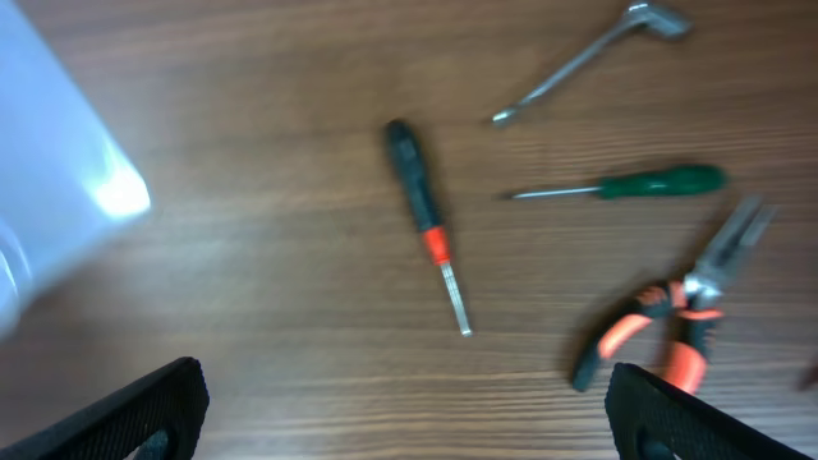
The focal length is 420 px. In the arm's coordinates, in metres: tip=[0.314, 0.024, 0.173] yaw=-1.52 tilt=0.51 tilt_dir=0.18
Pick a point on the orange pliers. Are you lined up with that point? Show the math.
Orange pliers: at (685, 298)
Where the gripper would land: (426, 300)
Offset right in the picture ≈ 0.161 m
Offset up in the picture ≈ 0.004 m
Picture right, in the arm's axes = (cos(yaw), sin(yaw)) = (cos(-1.52), sin(-1.52)) = (0.051, -0.999)
Picture up, in the arm's axes = (-sin(yaw), cos(yaw)) = (0.999, 0.051)
Move = offset right · picture right + offset up · picture up = 0.161 · (0.051, -0.999) + 0.004 · (0.999, 0.051) = (0.012, -0.161) m
Target = tip + move = (0.314, 0.024) + (0.012, -0.161) = (0.326, -0.137) m
Length of the move = √(0.012² + (-0.161)²) = 0.161 m
Lined up (within 0.02 m)? 0.161 ≥ 0.02, so no
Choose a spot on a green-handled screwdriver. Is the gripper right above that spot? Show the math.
Green-handled screwdriver: at (688, 179)
Where the gripper would land: (426, 300)
Offset right in the picture ≈ 0.161 m
Offset up in the picture ≈ 0.077 m
Picture right, in the arm's axes = (cos(yaw), sin(yaw)) = (cos(-1.52), sin(-1.52)) = (0.051, -0.999)
Picture up, in the arm's axes = (-sin(yaw), cos(yaw)) = (0.999, 0.051)
Move = offset right · picture right + offset up · picture up = 0.161 · (0.051, -0.999) + 0.077 · (0.999, 0.051) = (0.085, -0.157) m
Target = tip + move = (0.314, 0.024) + (0.085, -0.157) = (0.399, -0.133) m
Length of the move = √(0.085² + (-0.157)²) = 0.179 m
Lined up (within 0.02 m)? 0.179 ≥ 0.02, so no
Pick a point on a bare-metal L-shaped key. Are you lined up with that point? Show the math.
Bare-metal L-shaped key: at (666, 19)
Where the gripper would land: (426, 300)
Offset right in the picture ≈ 0.154 m
Offset up in the picture ≈ 0.180 m
Picture right, in the arm's axes = (cos(yaw), sin(yaw)) = (cos(-1.52), sin(-1.52)) = (0.051, -0.999)
Picture up, in the arm's axes = (-sin(yaw), cos(yaw)) = (0.999, 0.051)
Move = offset right · picture right + offset up · picture up = 0.154 · (0.051, -0.999) + 0.180 · (0.999, 0.051) = (0.188, -0.145) m
Target = tip + move = (0.314, 0.024) + (0.188, -0.145) = (0.502, -0.121) m
Length of the move = √(0.188² + (-0.145)²) = 0.237 m
Lined up (within 0.02 m)? 0.237 ≥ 0.02, so no
